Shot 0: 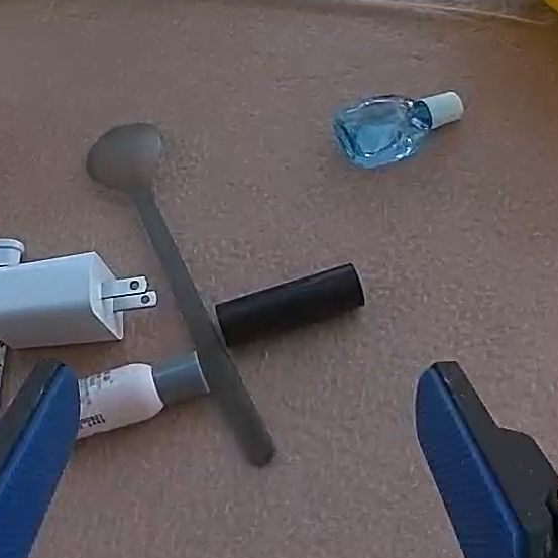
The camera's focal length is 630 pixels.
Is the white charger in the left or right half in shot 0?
left
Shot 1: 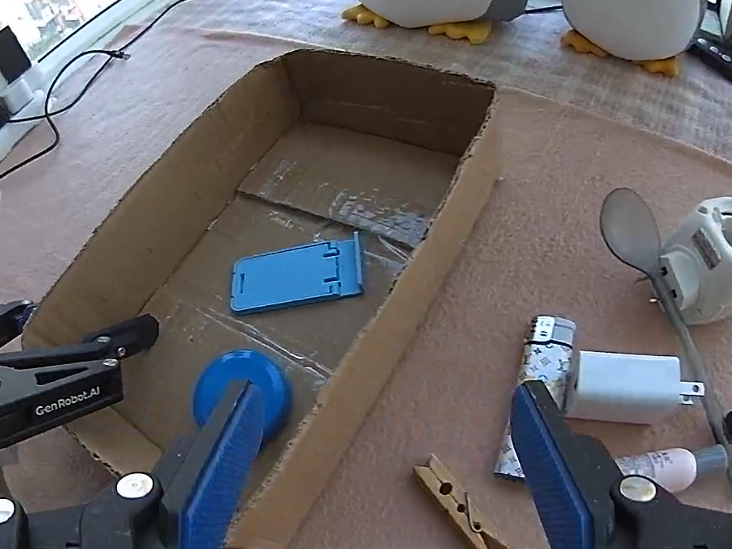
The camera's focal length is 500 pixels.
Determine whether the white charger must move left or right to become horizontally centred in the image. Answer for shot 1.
left
